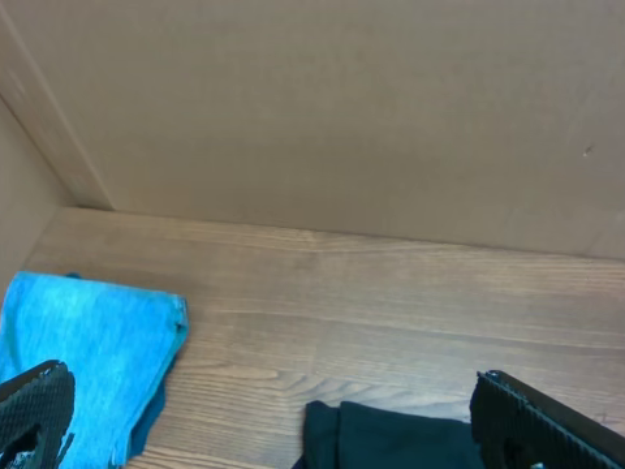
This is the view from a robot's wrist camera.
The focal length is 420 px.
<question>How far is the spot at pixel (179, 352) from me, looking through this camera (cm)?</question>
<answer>61.4 cm or so.</answer>
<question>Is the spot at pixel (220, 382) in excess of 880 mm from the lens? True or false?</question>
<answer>False.</answer>
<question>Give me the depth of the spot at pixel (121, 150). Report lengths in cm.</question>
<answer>That's 63.0 cm.</answer>
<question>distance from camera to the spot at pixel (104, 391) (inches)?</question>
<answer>19.7 in.</answer>
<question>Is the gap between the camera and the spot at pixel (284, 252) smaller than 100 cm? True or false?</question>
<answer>True.</answer>
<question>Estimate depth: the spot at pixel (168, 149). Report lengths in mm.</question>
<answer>Around 618 mm.</answer>
